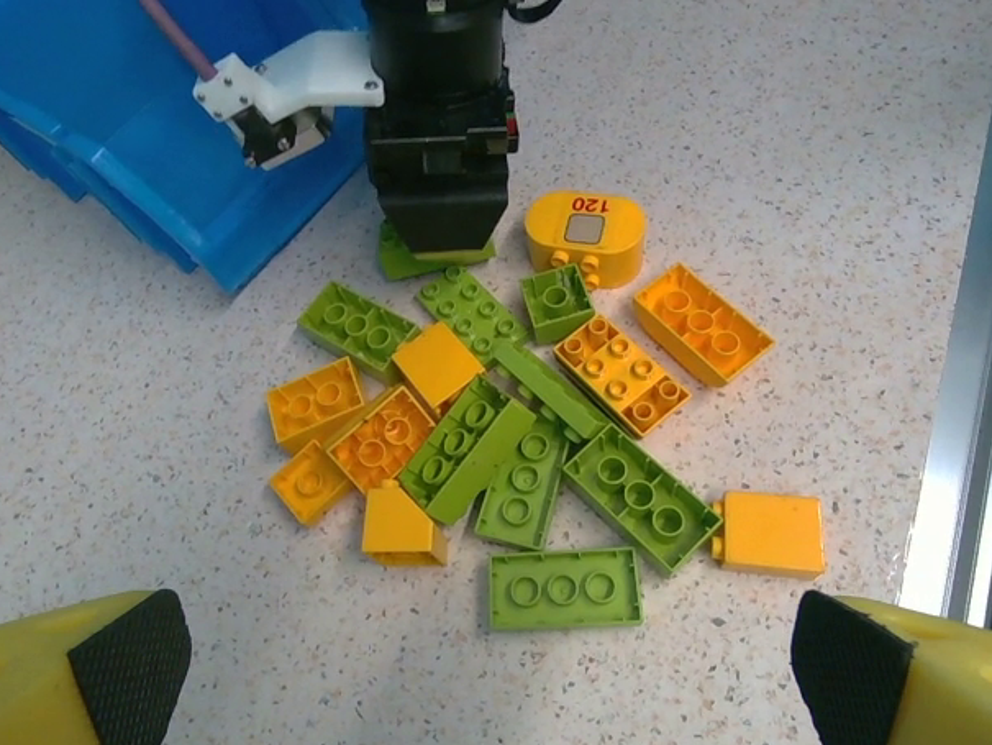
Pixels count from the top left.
Prompt: If a cover slid in from the right edge of the image, would the green brick @ x=573, y=589 be hidden after or before the lime green lego @ x=343, y=320?
Response: Before

Prompt: After a pan to centre the lime green lego @ x=343, y=320 that goes twice as far as needed, on which side of centre does the lime green lego @ x=343, y=320 end up, left or right?
Response: Right

Prompt: If you read the image row by row starting at the bottom edge, which of the green brick @ x=573, y=589 or the lime green lego @ x=343, y=320 comes up first?
Response: The green brick

